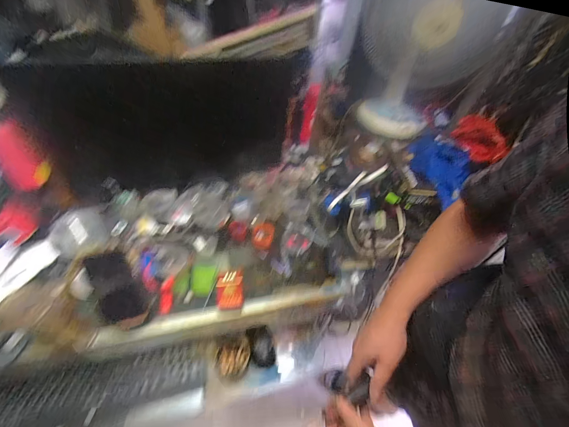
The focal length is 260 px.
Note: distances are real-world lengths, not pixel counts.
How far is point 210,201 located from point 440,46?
0.98 meters

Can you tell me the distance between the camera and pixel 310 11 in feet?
1.91

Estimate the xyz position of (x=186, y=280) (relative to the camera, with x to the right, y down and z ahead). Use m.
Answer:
(-0.250, 0.171, 0.674)

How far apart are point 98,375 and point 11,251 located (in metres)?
0.31

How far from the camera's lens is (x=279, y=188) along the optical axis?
82.2 cm

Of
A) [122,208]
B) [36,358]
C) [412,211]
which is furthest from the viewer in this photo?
[412,211]

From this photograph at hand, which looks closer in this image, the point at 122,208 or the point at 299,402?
the point at 122,208

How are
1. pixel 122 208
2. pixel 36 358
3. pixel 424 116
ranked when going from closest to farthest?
pixel 36 358
pixel 122 208
pixel 424 116

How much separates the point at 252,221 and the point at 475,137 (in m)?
0.77

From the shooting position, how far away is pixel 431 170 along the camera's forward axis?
0.84 metres

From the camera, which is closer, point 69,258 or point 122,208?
point 69,258

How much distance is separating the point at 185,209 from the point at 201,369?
394 millimetres

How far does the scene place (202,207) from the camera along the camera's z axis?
715mm

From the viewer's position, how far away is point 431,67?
1.02 m

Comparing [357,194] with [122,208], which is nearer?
[122,208]

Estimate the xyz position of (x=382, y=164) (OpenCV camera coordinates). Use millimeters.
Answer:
(339, -168, 910)

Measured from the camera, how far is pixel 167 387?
23.95 inches

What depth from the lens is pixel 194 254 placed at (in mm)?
681

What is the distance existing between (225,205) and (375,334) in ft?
1.64

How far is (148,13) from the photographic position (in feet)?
2.82

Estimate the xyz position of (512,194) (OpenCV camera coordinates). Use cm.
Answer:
(35.8, -3.0, 41.4)

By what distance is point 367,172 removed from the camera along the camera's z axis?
2.970 ft

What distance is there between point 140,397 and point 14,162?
22.26 inches
